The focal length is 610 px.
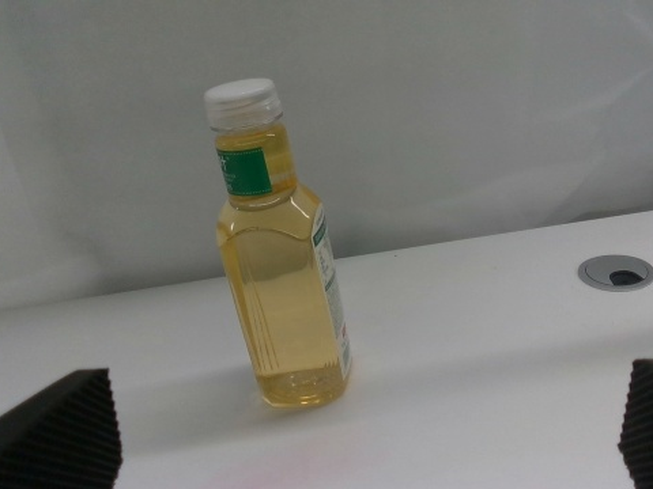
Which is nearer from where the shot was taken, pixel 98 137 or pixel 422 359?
pixel 422 359

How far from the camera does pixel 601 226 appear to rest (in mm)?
562

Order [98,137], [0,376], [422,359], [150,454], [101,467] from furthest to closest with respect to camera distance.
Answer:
[98,137], [0,376], [422,359], [150,454], [101,467]

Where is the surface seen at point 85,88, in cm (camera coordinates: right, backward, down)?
(-20.1, -52.2, -13.0)

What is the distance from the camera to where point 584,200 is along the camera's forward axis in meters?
0.603

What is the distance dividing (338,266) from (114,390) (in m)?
0.219

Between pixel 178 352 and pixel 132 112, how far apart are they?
21.0cm

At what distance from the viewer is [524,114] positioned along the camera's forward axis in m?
0.560

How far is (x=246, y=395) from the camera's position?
1.377 feet

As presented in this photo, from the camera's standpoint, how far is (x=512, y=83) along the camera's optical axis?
1.790 ft

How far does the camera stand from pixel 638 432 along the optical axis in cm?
11.2

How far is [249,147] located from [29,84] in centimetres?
29.9

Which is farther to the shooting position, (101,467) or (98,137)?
(98,137)

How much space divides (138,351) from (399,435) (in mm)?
237

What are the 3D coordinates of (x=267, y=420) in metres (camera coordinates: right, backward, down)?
(-0.038, -0.392, 0.112)

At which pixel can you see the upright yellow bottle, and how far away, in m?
[279, 258], 0.339 m

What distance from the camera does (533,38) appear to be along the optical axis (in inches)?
20.85

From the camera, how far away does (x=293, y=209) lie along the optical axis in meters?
0.336
